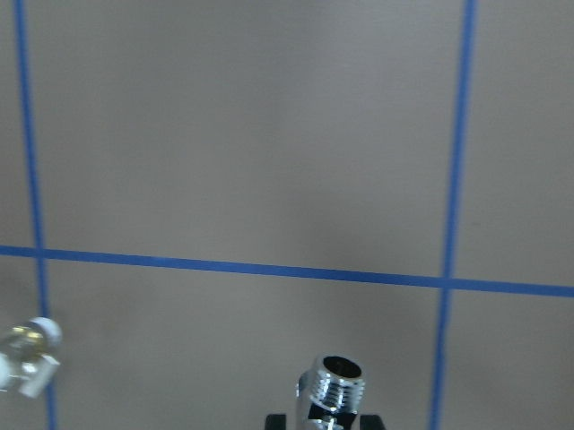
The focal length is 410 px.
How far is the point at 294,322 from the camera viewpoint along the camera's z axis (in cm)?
39.2

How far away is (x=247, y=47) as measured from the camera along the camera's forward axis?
1.174 ft

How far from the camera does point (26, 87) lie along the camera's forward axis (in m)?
0.381

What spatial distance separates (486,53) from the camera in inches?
13.43

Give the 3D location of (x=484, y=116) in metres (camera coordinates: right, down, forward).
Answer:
(0.166, -0.082, 0.348)

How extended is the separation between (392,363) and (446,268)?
103mm

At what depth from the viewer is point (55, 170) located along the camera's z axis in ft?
1.280

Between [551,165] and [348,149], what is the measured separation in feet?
0.561

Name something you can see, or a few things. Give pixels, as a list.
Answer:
- silver pipe (334, 392)

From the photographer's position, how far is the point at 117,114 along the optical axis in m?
0.377

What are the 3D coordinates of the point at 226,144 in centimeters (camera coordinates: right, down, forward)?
(-5.5, -6.2, 37.2)

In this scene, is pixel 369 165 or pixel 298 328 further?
pixel 298 328

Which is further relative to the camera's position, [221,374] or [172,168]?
[221,374]

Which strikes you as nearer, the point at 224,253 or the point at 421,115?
the point at 421,115

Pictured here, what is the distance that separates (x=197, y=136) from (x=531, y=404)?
394 mm

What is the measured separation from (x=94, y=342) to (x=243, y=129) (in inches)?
10.20

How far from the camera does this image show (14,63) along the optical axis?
0.378m

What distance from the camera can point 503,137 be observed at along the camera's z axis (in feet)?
1.146
